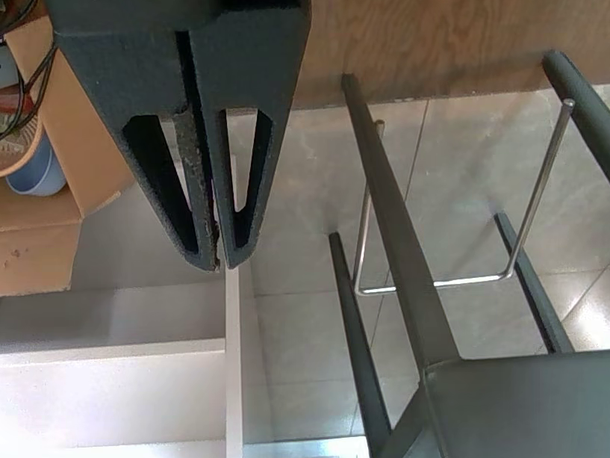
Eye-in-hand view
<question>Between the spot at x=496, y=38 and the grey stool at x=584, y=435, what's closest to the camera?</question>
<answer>grey stool at x=584, y=435</answer>
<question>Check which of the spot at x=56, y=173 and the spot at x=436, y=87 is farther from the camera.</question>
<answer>spot at x=436, y=87</answer>
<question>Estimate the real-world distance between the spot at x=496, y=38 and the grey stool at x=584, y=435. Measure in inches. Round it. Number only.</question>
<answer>25</answer>
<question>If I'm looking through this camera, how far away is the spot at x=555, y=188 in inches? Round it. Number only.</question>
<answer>45</answer>
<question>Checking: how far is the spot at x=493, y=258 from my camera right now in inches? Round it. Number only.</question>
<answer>52</answer>
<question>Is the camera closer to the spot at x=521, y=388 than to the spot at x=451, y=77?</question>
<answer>yes</answer>
